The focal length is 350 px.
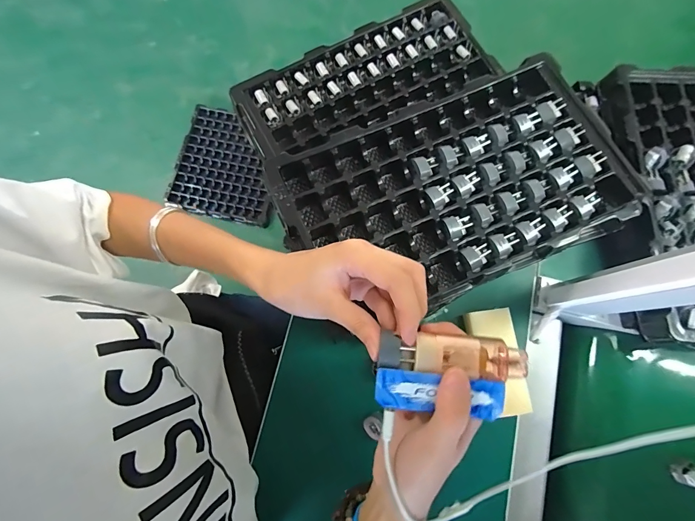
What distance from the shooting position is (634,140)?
44.0 cm

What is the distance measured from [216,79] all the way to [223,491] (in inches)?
60.57

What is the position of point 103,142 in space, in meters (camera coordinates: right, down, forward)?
(-0.999, -0.484, 1.451)

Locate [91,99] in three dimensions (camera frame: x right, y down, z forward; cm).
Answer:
(-103.4, -65.1, 143.5)

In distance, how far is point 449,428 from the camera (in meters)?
0.21

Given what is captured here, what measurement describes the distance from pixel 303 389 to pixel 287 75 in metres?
0.43

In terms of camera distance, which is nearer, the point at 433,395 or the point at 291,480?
the point at 433,395

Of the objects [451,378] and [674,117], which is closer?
[451,378]

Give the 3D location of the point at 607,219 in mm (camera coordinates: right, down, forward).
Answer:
(283, -45, 386)

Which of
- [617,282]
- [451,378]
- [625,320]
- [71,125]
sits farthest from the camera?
[71,125]

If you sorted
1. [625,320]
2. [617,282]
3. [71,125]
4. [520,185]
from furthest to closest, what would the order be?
[71,125], [625,320], [520,185], [617,282]

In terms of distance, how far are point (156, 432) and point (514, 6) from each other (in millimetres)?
2229

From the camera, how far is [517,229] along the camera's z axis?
1.191 feet

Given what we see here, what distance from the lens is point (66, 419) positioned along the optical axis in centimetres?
19.4

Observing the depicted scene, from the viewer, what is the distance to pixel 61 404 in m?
0.19

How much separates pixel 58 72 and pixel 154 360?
1.81 m

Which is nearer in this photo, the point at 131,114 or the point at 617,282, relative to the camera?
the point at 617,282

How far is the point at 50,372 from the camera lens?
196mm

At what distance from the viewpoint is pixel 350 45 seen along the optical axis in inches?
20.25

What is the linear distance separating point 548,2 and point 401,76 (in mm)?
1776

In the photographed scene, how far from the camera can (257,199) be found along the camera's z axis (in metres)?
0.71

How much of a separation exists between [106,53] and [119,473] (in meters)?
1.89

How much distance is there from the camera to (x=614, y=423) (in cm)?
47.8
